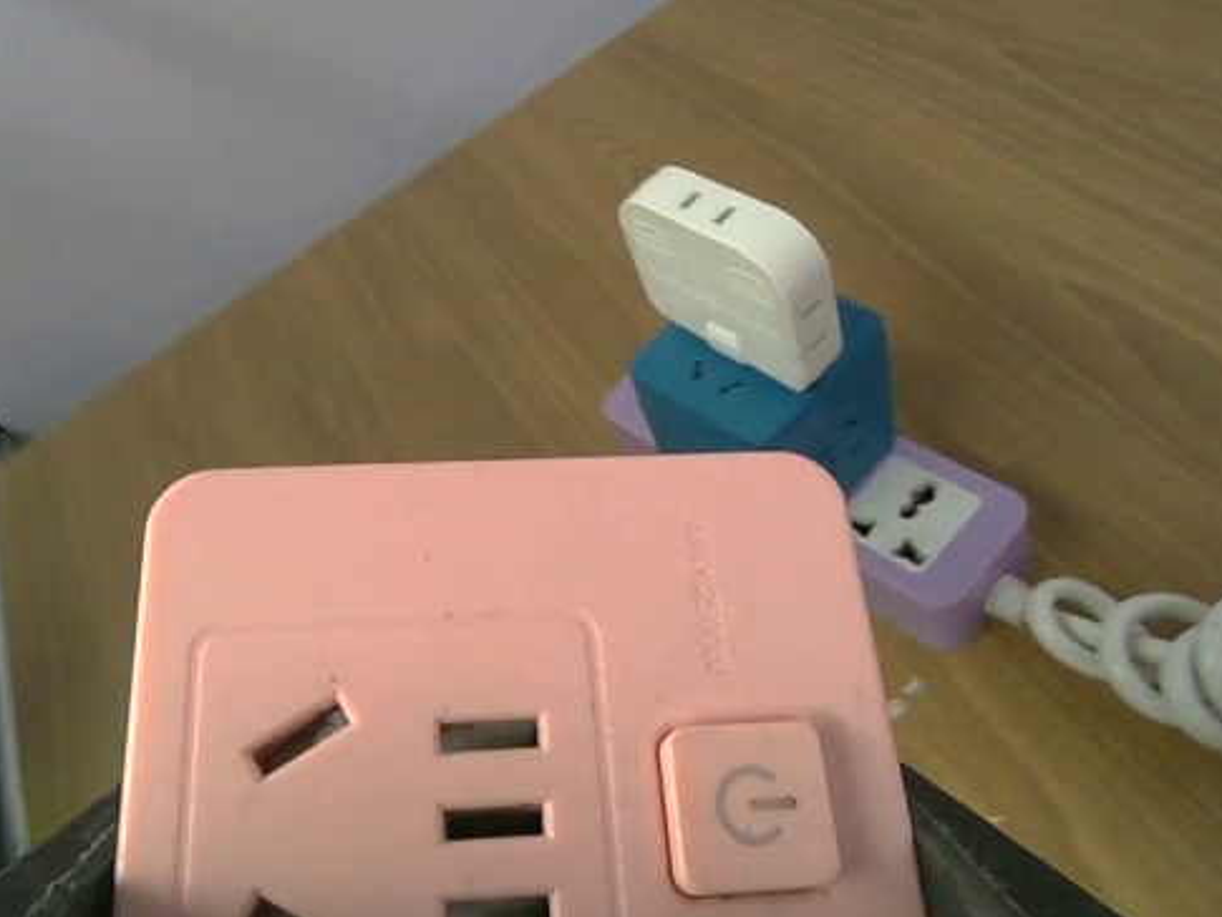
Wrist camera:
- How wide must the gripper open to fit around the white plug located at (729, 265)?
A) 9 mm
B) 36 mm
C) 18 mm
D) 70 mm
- D
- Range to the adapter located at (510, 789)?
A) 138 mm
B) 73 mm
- B
